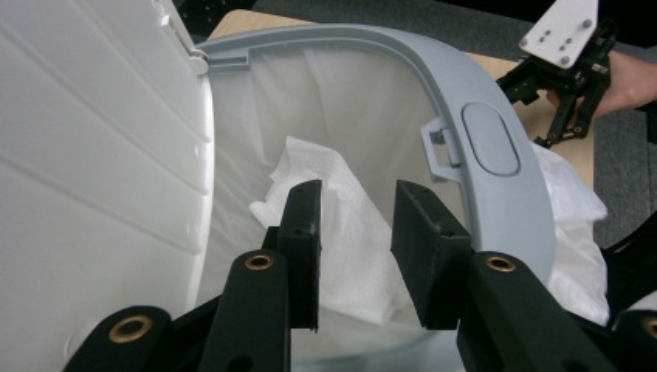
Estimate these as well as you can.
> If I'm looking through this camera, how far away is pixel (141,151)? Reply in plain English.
The depth of pixel (141,151) is 138 millimetres.
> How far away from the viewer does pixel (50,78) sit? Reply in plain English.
The image puts pixel (50,78) at a depth of 100 millimetres.
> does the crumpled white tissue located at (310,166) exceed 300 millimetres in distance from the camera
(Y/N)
N
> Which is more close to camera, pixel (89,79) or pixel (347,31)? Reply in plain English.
Comparing pixel (89,79) with pixel (347,31), the nearer to the camera is pixel (89,79).
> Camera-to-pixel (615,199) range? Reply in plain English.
From the look of it, pixel (615,199) is 1086 millimetres from the camera.
